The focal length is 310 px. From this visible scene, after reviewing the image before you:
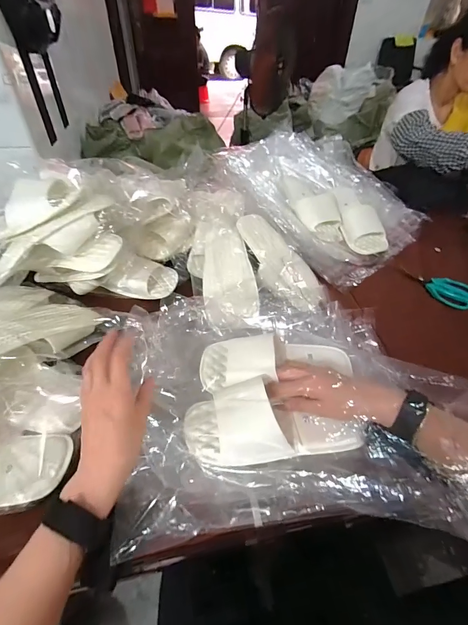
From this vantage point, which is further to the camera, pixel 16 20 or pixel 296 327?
pixel 16 20

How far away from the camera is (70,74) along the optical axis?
76.32 inches

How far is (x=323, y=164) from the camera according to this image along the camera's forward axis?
34.27 inches

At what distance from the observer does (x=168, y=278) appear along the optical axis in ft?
2.087

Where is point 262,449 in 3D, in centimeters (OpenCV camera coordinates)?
(3.1, 14.7, 33.6)

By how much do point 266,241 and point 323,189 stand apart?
0.316 metres

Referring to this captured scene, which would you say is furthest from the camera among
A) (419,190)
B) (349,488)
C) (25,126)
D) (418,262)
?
(25,126)

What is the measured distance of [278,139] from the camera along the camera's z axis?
87.1cm

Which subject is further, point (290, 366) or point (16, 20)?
point (16, 20)

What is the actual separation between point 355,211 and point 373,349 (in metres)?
0.423

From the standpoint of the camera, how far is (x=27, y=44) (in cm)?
113.2

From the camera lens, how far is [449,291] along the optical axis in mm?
635

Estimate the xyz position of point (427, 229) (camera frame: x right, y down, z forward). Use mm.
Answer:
(475, -205, 768)

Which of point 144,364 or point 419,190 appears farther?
point 419,190

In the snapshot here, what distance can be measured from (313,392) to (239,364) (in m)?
0.112

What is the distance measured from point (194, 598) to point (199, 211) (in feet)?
2.387

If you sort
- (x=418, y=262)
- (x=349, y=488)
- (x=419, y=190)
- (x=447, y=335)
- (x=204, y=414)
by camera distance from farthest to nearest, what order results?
(x=419, y=190) → (x=418, y=262) → (x=447, y=335) → (x=204, y=414) → (x=349, y=488)

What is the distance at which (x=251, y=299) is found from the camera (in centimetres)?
56.4

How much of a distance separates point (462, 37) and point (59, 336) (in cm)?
137.7

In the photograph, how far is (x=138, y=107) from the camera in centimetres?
210.2

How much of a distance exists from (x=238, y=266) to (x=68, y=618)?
91.6cm

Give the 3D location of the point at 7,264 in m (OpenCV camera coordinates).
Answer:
(-0.375, -0.079, 0.518)

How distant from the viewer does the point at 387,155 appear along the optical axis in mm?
1201
